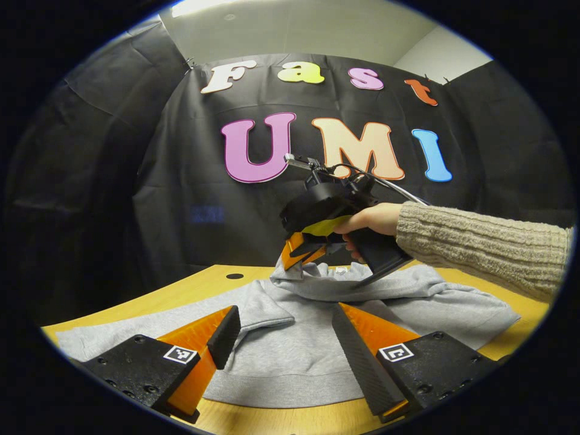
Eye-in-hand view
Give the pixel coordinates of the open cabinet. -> I can't see the open cabinet here.
Which one is more in the foreground, point 271,102 or point 297,297? -> point 297,297
At which pixel can you see the grey sweatshirt, and how far away, in inches? -> 293,356, 6in
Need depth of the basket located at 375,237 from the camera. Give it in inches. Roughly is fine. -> I'd need a view that shows the basket, and this one doesn't.
